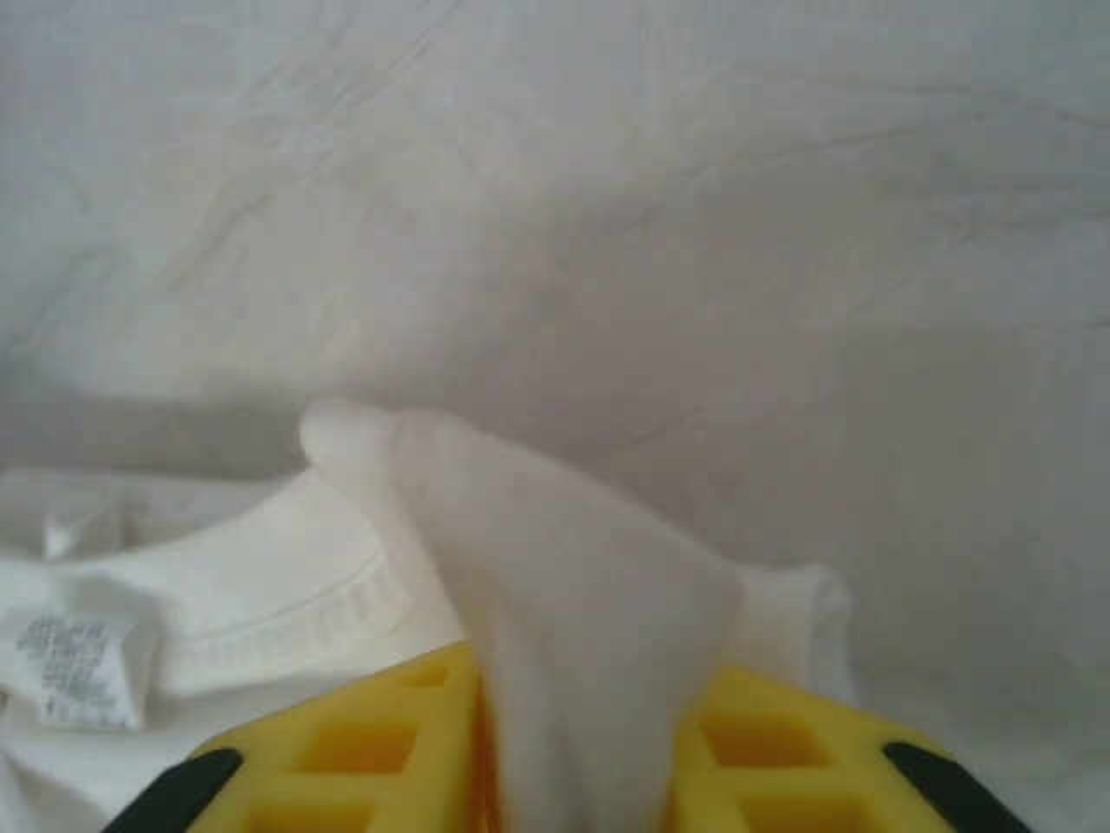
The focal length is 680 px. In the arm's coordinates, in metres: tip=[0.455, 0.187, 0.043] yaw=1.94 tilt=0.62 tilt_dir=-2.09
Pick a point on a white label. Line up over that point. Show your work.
White label: at (78, 663)
Where the gripper would land: (557, 676)
Gap right in the picture ~ -0.092 m
Gap up in the picture ~ -0.007 m
Picture right, in the arm's axes = (cos(yaw), sin(yaw)) = (cos(1.94), sin(1.94)) = (-0.361, 0.933)
Picture up, in the arm's axes = (-sin(yaw), cos(yaw)) = (-0.933, -0.361)
Move = gap right * picture right + gap up * picture up = -0.092 * (-0.361, 0.933) + (-0.007) * (-0.933, -0.361) = (0.040, -0.083) m
Goal = tip + move = (0.455, 0.187) + (0.040, -0.083) = (0.495, 0.104) m
Distance to move = sqrt(0.040**2 + (-0.083)**2) = 0.092 m
Lined up before moving (within 0.02 m)? 0.092 >= 0.02, so no
